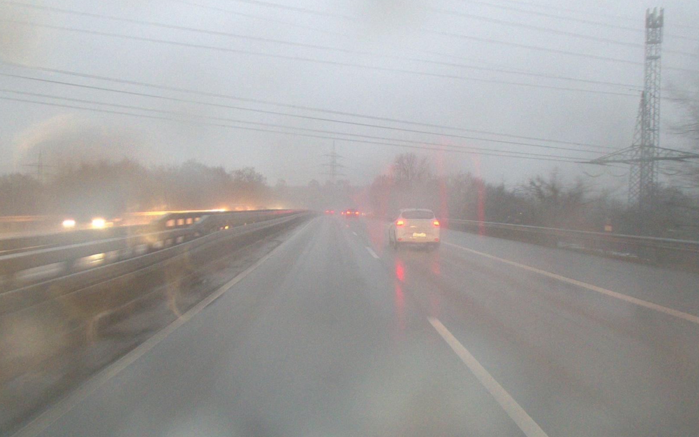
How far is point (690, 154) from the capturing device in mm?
26481

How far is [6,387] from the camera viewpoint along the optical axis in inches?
227

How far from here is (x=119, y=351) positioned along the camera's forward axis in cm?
734

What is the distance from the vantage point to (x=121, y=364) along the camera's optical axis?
688cm

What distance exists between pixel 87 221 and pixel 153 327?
24715mm

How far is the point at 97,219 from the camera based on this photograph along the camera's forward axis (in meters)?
31.9

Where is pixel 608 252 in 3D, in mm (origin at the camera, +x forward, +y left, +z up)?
(24826, -9149, -1145)

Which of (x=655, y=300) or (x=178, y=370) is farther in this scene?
(x=655, y=300)

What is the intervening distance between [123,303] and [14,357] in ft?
10.9

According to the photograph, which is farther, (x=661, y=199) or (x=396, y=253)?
(x=661, y=199)

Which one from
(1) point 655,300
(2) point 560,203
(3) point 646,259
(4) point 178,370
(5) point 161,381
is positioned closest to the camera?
(5) point 161,381

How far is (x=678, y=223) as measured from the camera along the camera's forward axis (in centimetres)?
2710

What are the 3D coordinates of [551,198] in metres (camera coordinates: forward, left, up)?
(38.06, -10.96, 1.05)

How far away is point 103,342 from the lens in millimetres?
7957

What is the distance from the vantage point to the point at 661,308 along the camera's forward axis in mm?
11166

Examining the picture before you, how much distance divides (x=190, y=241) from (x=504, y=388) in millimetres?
11370

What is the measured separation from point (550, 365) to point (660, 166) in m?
24.1

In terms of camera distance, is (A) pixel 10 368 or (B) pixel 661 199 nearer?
(A) pixel 10 368

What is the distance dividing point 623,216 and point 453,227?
18.9 feet

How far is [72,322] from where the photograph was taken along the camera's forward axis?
27.3 ft

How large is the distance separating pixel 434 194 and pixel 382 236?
7.67 ft

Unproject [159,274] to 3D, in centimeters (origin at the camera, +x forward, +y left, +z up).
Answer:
(1324, 357, -101)

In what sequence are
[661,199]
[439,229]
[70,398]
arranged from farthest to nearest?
[661,199], [439,229], [70,398]
